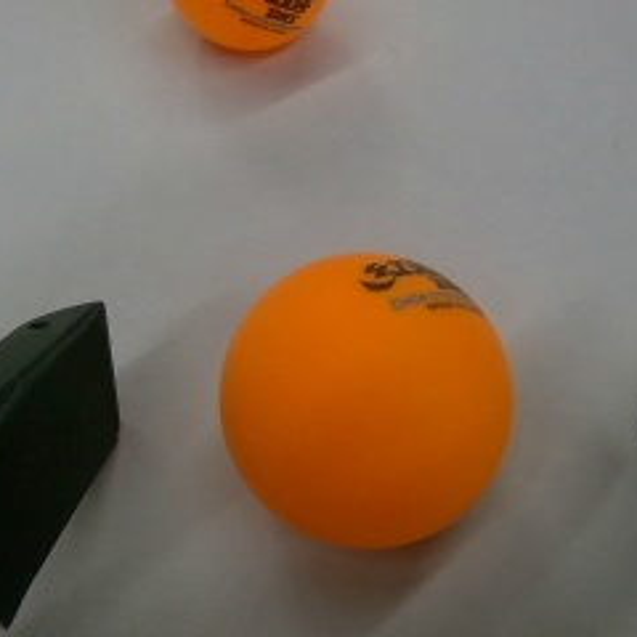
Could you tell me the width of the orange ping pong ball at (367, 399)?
About 3.7 centimetres.
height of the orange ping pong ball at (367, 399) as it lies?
About 3.8 centimetres.
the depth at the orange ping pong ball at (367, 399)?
About 6.6 centimetres.
